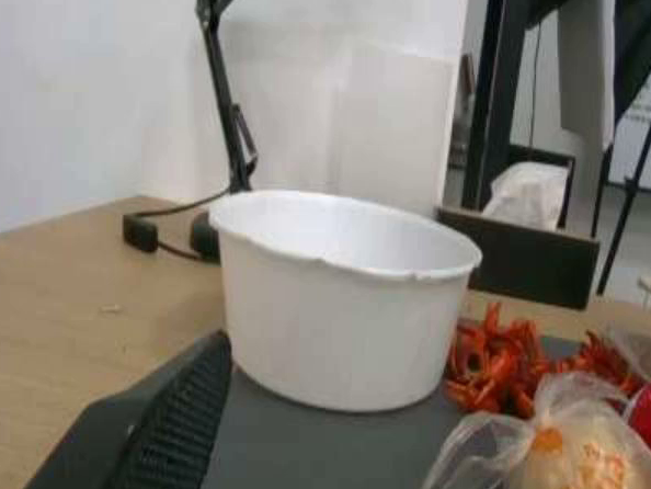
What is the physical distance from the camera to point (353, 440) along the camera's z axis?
1.155ft

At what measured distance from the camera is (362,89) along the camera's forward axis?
2.533 feet

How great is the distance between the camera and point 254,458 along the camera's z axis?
0.33 meters

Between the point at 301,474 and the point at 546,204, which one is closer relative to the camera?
the point at 301,474

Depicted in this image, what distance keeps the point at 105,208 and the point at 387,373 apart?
58.2cm

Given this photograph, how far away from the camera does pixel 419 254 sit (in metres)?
0.51

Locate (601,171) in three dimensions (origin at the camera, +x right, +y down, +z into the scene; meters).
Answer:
(1.287, -0.258, 2.355)

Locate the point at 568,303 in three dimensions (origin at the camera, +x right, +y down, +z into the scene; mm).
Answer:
(336, 61, 698)

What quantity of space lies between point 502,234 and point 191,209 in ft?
1.54

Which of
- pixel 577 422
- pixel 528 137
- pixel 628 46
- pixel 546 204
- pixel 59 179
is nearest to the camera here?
pixel 577 422

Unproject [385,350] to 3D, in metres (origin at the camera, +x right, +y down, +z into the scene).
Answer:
(0.042, 0.056, 0.368)

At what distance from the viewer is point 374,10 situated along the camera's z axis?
0.80 m

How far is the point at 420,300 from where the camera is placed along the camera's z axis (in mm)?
363

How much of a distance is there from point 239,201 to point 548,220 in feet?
1.49

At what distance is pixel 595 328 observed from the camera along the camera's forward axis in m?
0.63

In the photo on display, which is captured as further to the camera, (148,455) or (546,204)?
(546,204)

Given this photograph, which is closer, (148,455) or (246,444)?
(148,455)

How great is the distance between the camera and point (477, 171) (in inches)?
41.35

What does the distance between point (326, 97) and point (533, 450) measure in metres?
0.62

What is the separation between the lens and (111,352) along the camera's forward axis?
0.43 metres

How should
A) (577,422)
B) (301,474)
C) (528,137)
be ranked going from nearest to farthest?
(577,422), (301,474), (528,137)

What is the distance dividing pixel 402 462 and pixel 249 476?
0.318 feet

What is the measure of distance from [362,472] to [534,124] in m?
2.53
